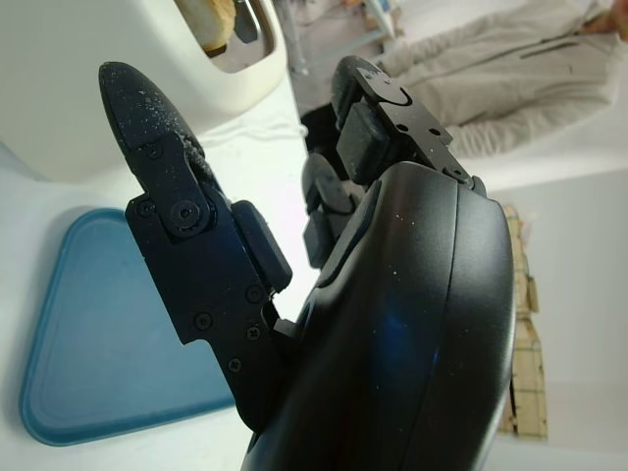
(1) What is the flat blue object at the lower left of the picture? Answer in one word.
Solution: Tray
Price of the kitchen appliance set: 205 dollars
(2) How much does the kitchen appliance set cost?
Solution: The kitchen appliance set costs 205 dollars.
(3) Now find how far the tray located at (107, 343) is from the toaster located at (61, 88). (Unit: cm)
Solution: 18.6 cm
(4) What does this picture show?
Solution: It shows a close-up of a black robotic hand above a white table with a toaster and a blue tray.
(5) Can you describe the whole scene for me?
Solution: A black robotic hand with jointed fingers reaches over a white tabletop, where a blue tray lies and a cream-coloured toaster holding bread stands. In the background, someone in a light-coloured top is partly visible, and the whole view is tilted sideways.
(6) distance from camera to the tray located at (107, 343) in cm?
Solution: 23.4 cm
